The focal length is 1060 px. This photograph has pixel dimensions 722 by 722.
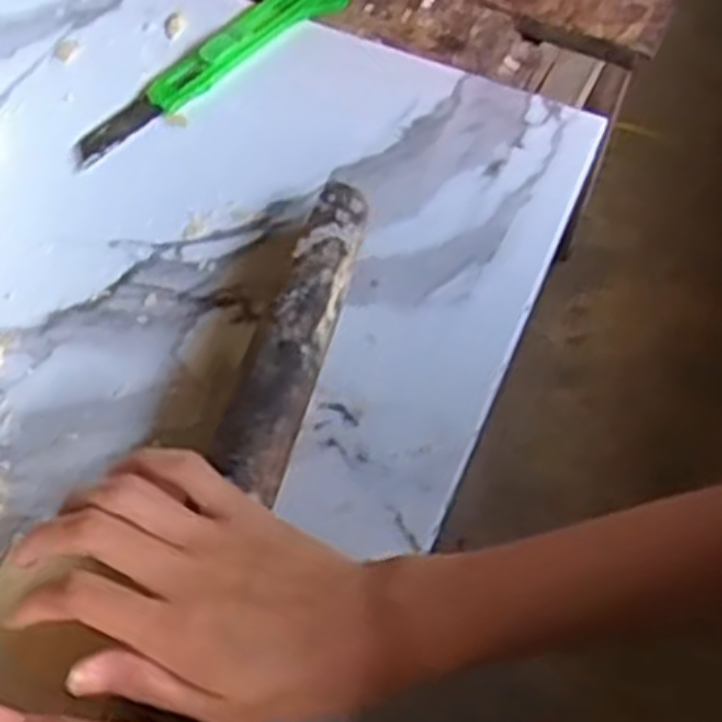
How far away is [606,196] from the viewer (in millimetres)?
1647

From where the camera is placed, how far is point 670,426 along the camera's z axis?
1555 mm

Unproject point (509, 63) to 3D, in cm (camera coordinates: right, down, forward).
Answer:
(9.2, -18.4, 64.7)

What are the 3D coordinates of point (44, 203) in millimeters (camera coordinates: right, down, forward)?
(-167, -84, 552)

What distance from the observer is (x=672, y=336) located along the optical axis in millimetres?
1563

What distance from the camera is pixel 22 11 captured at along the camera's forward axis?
2.044 feet

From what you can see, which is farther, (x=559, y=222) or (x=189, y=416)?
(x=559, y=222)

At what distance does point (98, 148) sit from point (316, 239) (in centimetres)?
14.8

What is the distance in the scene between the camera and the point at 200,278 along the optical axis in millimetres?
533

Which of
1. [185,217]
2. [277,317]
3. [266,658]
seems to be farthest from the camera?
[185,217]

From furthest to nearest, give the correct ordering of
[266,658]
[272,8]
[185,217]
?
[272,8]
[185,217]
[266,658]

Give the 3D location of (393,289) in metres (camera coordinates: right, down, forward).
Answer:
(0.016, -0.037, 0.535)

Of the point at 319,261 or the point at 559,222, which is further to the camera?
the point at 559,222

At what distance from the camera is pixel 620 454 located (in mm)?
1537

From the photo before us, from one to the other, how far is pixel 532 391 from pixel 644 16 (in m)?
0.915

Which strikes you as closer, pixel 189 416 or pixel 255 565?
pixel 255 565

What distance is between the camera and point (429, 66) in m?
0.613

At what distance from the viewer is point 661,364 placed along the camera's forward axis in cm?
156.5

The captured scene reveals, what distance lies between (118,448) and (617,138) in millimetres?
1390

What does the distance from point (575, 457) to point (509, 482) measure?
0.338 ft

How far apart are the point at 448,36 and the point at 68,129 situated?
9.24 inches

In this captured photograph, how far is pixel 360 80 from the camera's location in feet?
1.996
